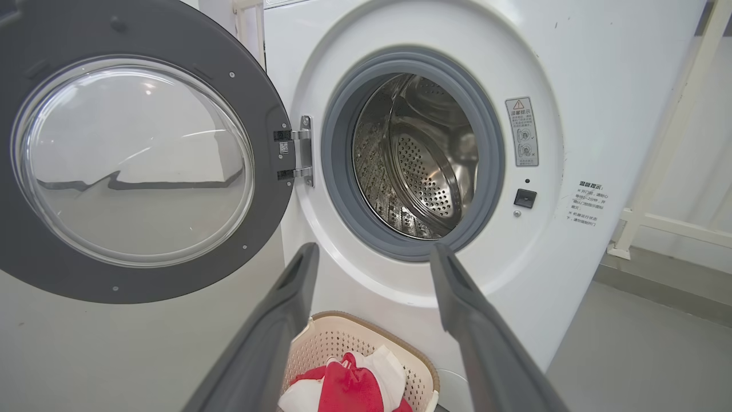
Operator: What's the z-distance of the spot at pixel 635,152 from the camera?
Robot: 267 millimeters
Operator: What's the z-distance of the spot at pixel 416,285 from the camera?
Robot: 516 millimeters
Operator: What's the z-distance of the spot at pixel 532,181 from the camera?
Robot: 348 millimeters
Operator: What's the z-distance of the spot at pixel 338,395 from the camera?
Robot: 443 millimeters
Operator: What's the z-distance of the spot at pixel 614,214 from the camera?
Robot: 293 millimeters
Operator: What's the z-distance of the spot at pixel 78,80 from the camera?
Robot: 331 millimeters
